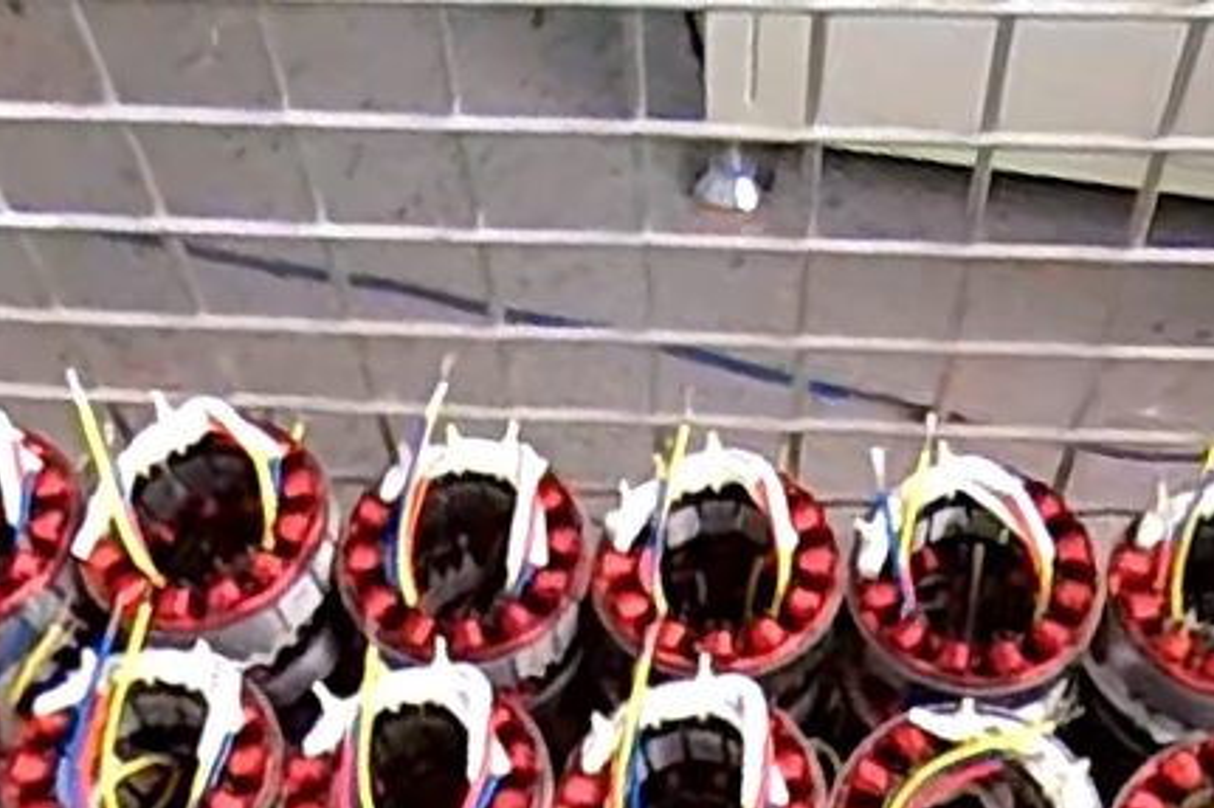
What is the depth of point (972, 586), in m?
0.60
